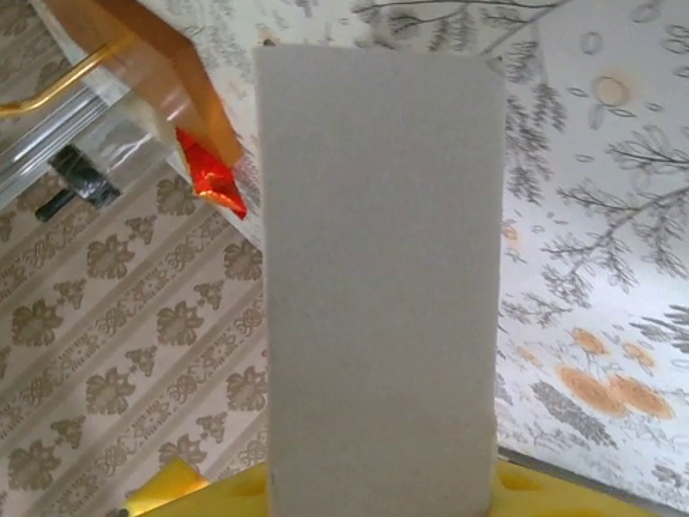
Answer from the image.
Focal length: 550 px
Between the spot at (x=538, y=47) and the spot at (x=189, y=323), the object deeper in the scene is the spot at (x=189, y=323).
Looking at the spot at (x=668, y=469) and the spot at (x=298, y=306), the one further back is the spot at (x=668, y=469).
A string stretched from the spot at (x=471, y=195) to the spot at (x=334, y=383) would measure 2.7 cm.
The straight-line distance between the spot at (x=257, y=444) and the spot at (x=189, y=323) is 20.6 cm.
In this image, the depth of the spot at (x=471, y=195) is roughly 6.3 cm.
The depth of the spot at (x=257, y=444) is 81.4 cm.
